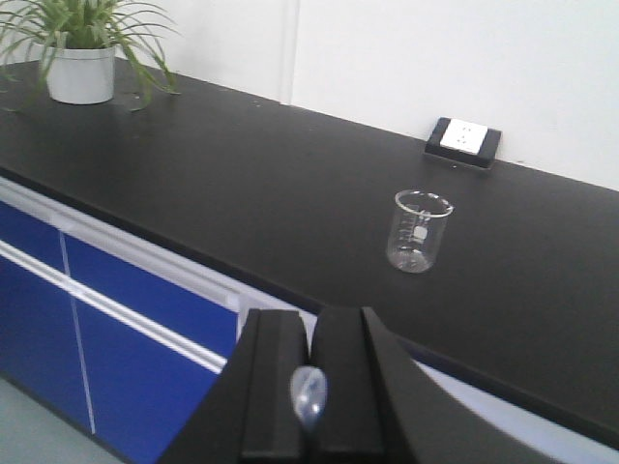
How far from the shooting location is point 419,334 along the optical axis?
0.557 metres

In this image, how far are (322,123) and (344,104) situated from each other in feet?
0.316

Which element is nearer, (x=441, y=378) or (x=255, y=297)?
(x=441, y=378)

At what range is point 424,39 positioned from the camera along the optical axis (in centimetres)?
111.9

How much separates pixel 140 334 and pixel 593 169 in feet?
3.294

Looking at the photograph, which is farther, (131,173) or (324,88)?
(324,88)

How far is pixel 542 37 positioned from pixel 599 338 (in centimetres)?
68.9

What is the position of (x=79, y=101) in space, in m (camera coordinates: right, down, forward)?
(-0.543, -0.275, 1.138)

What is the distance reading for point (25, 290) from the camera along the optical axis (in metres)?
1.016

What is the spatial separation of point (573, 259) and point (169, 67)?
125.9cm

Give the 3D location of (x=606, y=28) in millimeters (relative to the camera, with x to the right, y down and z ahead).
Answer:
(592, -377, 951)

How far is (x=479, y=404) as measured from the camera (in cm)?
52.9

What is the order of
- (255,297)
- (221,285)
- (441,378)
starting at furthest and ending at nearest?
(221,285)
(255,297)
(441,378)

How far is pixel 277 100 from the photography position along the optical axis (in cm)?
137.0

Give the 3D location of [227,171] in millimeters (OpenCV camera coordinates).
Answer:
(-153, -87, 901)

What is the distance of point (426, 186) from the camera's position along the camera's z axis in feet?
3.096

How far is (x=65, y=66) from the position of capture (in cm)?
107.7

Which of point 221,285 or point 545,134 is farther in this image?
point 545,134

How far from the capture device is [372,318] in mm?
112

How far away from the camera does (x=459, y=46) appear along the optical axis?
1.089 metres

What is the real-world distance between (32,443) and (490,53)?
1.442 meters

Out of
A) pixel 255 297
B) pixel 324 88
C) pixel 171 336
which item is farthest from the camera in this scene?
pixel 324 88

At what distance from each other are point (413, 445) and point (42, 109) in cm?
122.3
